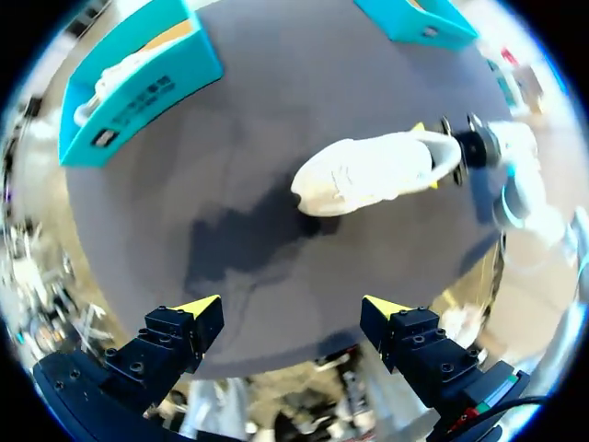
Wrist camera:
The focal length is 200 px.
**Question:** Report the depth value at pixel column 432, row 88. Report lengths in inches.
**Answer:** I'd say 11.4 in.

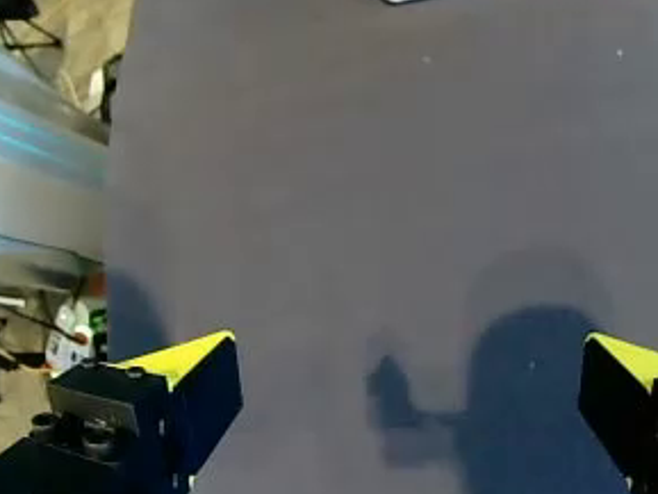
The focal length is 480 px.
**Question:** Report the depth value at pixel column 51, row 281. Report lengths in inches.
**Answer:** I'd say 28.2 in.

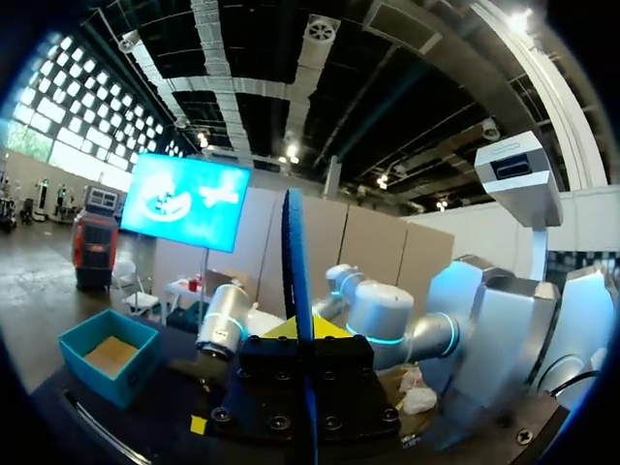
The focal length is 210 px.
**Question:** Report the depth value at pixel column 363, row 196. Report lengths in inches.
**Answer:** I'd say 350.1 in.

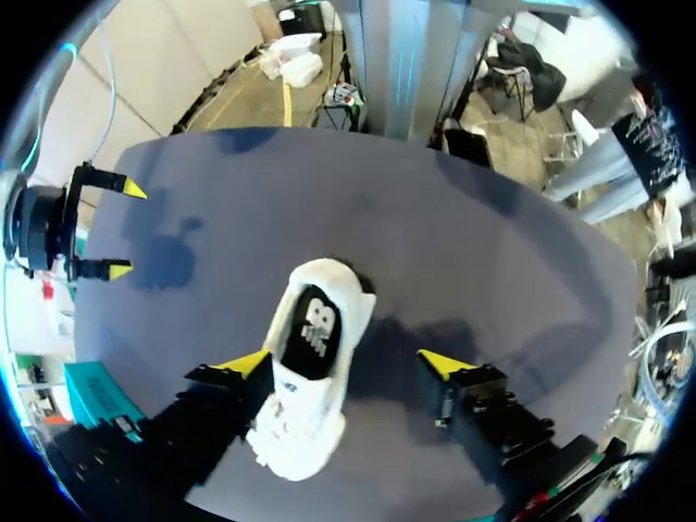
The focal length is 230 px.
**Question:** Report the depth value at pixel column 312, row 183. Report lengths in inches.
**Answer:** I'd say 12.5 in.

